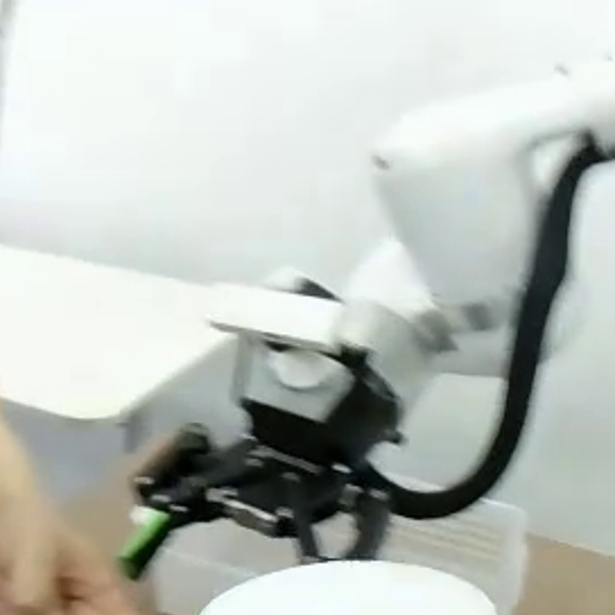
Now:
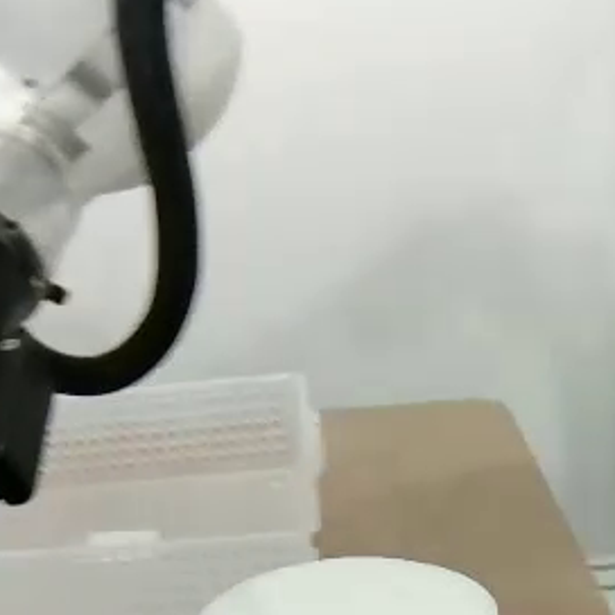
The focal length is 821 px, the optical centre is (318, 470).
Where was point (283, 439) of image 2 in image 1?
[496, 553]
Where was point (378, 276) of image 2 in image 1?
[599, 399]
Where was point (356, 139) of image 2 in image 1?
out of view
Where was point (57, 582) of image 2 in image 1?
out of view
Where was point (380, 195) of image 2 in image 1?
out of view
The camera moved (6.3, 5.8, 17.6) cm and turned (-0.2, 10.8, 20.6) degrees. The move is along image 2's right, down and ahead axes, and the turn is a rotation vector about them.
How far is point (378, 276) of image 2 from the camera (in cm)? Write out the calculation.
In image 1: (599, 399)
Lens distortion: too large to triangulate
Depth by eye ≈ 129.4 cm
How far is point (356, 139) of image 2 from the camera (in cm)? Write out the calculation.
In image 1: out of view, so can't triangulate
Depth by eye ≈ 118.8 cm
